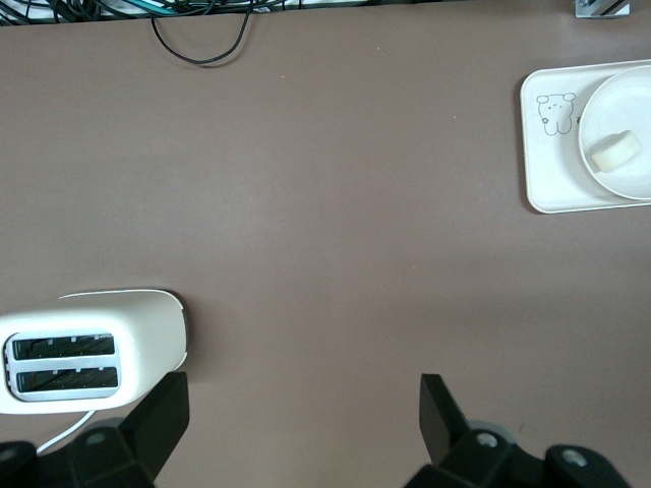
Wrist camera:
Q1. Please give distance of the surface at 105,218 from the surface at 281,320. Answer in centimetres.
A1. 33.1 cm

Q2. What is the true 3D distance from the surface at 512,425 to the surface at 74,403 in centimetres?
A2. 63.2 cm

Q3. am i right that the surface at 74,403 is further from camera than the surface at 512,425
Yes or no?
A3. no

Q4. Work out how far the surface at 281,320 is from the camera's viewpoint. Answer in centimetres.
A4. 63.4 cm

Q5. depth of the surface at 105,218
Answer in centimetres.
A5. 63.5 cm

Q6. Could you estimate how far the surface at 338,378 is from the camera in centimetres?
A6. 63.5 cm

